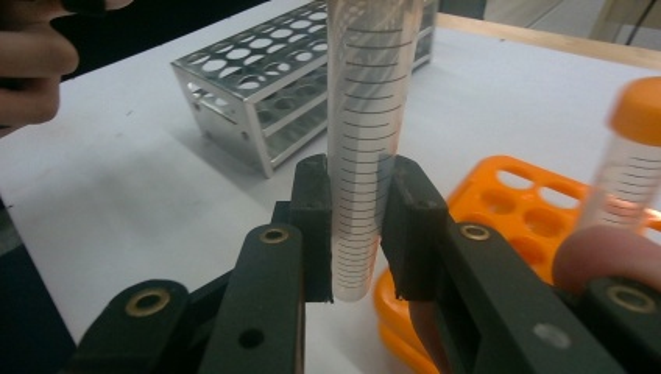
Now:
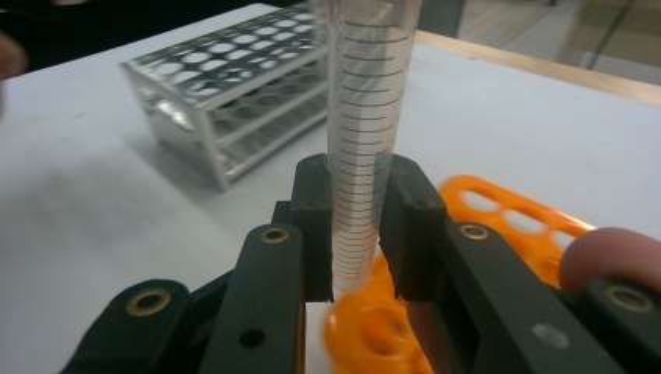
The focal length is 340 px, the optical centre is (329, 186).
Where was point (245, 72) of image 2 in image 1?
[283, 65]
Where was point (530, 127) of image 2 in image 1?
[563, 107]
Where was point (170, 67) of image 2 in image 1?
[215, 64]
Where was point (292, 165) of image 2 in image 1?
hidden
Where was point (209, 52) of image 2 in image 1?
[249, 47]
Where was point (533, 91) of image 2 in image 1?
[566, 70]
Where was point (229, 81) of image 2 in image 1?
[270, 75]
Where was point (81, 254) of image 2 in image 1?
[145, 237]
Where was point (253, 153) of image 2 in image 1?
[292, 142]
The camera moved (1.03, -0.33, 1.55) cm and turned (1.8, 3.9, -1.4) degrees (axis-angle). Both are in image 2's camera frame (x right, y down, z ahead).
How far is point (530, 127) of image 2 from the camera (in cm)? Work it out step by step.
Same point in image 1: (563, 107)
Lens distortion: small
Without the rotation = (563, 107) rotated by (-1.8, -3.9, 1.4) degrees = (531, 126)
Shift in x = 531 - 530 = 1 px, too small to triangulate
Depth ~ 30.4 cm
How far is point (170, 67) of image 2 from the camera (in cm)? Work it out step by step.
Same point in image 1: (215, 64)
Lens distortion: small
Without the rotation = (215, 64) rotated by (-1.8, -3.9, 1.4) degrees = (193, 70)
Shift in x = 193 - 170 = 23 px
Pixels from centre = 193 - 329 = -136 px
Depth = (focal length * move right - pixels from centre * move ahead) / shift = (340 * 1.03 - (-136) * 1.55) / 23 = (350.2 - (-210.8)) / 23 = 561 / 23 = 24.4 cm
